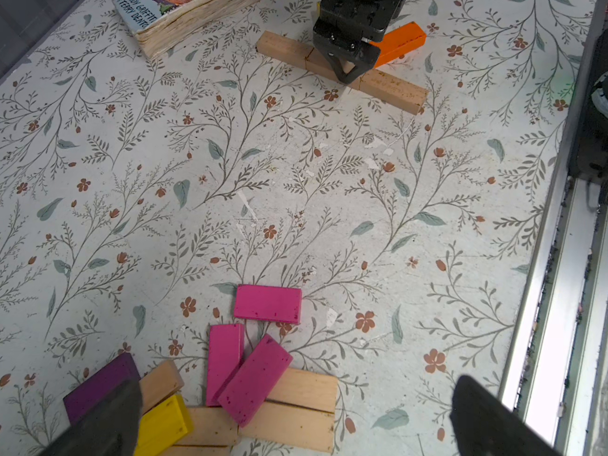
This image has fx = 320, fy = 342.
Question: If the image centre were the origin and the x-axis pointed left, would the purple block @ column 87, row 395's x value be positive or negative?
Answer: Positive.

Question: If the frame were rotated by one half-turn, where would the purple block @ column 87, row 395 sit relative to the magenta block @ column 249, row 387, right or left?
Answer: Right.

